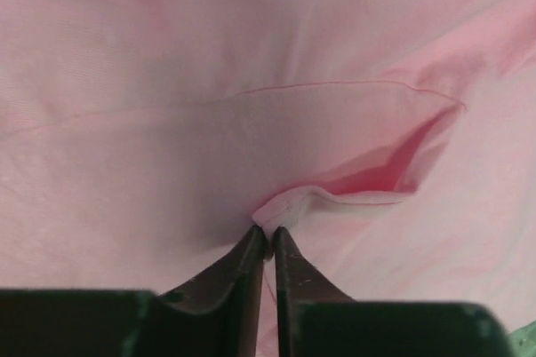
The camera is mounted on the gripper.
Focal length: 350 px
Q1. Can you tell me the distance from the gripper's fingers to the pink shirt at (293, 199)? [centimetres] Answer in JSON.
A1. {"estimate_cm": 1.9}

